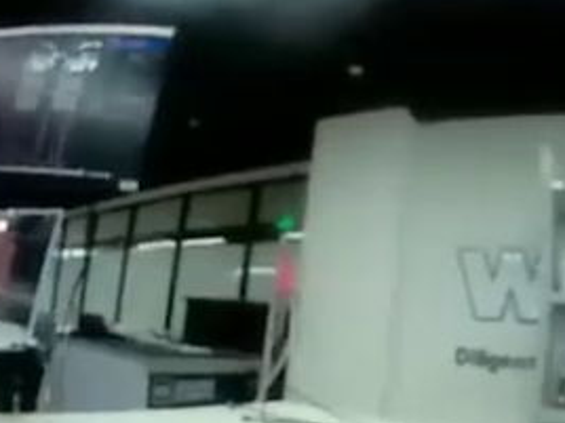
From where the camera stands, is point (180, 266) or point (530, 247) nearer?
point (530, 247)

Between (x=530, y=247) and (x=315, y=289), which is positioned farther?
(x=315, y=289)

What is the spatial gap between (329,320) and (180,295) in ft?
6.454

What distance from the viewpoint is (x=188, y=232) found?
15.030 feet

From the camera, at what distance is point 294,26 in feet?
9.238

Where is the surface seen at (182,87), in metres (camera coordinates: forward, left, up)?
(3.574, 0.820, 1.055)

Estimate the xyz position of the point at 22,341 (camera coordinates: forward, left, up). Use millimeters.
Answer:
(653, 451, -202)

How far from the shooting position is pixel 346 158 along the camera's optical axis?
3299mm

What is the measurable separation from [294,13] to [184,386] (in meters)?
2.368

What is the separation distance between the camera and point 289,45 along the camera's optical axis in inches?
118.43

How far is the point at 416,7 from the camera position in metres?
2.446

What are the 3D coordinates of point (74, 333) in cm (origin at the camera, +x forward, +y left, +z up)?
(266.0, 138.5, -75.4)

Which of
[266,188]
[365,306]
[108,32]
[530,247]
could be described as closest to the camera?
[108,32]

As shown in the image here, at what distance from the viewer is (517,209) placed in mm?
2549

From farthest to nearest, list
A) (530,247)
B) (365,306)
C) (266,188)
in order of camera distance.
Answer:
1. (266,188)
2. (365,306)
3. (530,247)

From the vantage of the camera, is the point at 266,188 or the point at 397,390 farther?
the point at 266,188

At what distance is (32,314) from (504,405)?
2.488 m

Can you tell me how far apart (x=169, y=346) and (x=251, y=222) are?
168.7cm

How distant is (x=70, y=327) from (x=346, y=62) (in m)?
2.664

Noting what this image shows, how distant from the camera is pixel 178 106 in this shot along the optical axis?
383.8cm

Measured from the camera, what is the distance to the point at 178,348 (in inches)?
105.24

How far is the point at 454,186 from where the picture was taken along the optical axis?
282.0 centimetres

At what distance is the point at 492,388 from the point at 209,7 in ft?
9.625
